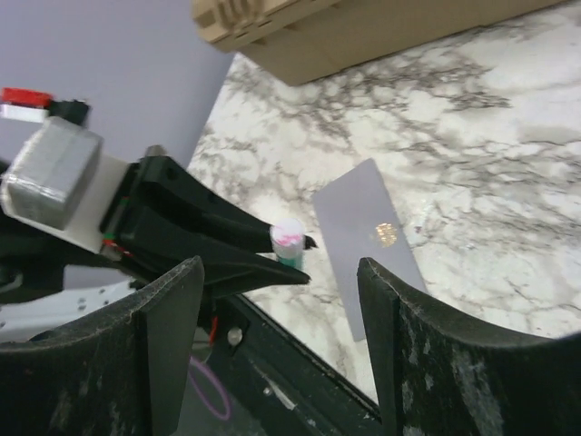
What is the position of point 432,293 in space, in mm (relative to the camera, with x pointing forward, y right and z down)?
(408, 160, 84)

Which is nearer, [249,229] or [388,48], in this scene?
[249,229]

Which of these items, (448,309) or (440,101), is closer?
(448,309)

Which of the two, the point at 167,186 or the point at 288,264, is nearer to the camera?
the point at 167,186

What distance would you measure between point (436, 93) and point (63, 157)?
436 mm

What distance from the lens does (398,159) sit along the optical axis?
46.9cm

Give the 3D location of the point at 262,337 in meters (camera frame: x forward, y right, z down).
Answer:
(0.544, -0.047, 0.179)

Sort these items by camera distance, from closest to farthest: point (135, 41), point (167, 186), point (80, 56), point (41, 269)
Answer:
point (167, 186), point (41, 269), point (80, 56), point (135, 41)

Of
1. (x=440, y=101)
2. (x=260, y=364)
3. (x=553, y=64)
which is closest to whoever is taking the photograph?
(x=553, y=64)

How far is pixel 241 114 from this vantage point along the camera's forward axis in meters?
0.69

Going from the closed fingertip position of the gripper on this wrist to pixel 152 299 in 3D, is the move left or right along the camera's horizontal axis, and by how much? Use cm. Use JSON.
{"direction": "left", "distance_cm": 3.4}

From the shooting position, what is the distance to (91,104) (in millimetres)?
643

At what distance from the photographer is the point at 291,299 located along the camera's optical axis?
1.730ft

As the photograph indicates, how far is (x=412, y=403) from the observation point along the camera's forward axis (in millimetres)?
82

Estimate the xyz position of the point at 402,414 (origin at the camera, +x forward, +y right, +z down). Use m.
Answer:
(0.089, 0.028, 0.049)

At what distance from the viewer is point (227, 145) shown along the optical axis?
699 millimetres

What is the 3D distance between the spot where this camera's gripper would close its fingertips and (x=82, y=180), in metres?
0.10

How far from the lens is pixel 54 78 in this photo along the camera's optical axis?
593mm

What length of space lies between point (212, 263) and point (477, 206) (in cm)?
31.5

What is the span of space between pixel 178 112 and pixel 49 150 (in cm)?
64.9

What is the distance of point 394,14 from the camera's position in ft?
1.37

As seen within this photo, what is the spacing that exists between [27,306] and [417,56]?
60.3 cm

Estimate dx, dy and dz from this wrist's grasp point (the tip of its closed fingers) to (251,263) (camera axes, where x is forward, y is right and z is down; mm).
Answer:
(82, -22, 9)

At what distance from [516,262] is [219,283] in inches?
11.90

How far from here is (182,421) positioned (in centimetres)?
61.0

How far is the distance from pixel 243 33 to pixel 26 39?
37.3 cm

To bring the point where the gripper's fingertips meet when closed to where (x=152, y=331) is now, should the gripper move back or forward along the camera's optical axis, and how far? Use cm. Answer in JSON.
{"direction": "back", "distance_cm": 5.3}
